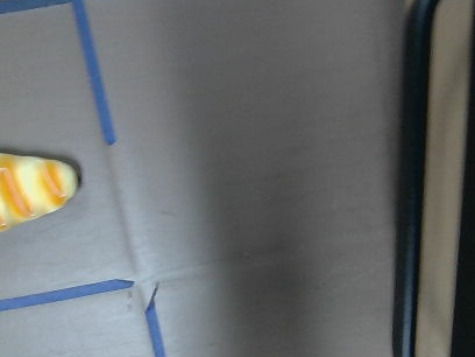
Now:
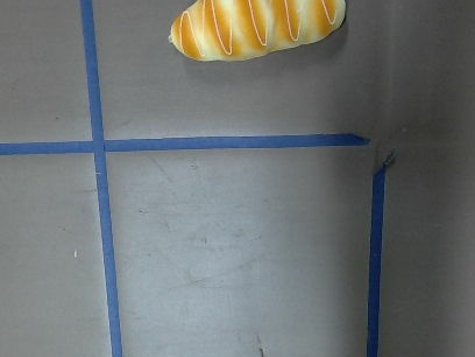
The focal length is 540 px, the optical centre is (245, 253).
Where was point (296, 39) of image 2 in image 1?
[33, 213]
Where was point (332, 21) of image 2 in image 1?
[63, 194]
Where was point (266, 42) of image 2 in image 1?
[4, 222]
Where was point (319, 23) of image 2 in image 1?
[51, 198]
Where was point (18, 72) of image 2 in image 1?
out of view
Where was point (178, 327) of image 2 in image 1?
out of view
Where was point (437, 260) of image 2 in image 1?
out of view
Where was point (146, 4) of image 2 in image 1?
out of view
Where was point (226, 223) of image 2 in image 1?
out of view
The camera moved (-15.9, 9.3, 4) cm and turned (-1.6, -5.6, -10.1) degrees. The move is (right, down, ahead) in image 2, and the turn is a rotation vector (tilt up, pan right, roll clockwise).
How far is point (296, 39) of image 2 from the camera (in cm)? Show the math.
In image 1: (33, 213)
Lens distortion: small
Without the rotation = (33, 213) rotated by (1.6, 5.6, 10.1) degrees = (102, 168)
Shift in x = 102 - 296 = -194 px
Pixels from centre = 102 - 245 = -143 px
Depth = (focal length × move right - pixels from centre × move ahead) / shift = (540 × (-15.9) - (-143) × 4) / (-194) = (-8586 - (-572)) / (-194) = -8014 / (-194) = 41.3 cm
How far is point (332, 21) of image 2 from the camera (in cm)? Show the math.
In image 1: (63, 194)
Lens distortion: small
Without the rotation = (63, 194) rotated by (1.6, 5.6, 10.1) degrees = (133, 155)
Shift in x = 133 - 332 = -199 px
Pixels from centre = 133 - 245 = -112 px
Depth = (focal length × move right - pixels from centre × move ahead) / shift = (540 × (-15.9) - (-112) × 4) / (-199) = (-8586 - (-448)) / (-199) = -8138 / (-199) = 40.9 cm
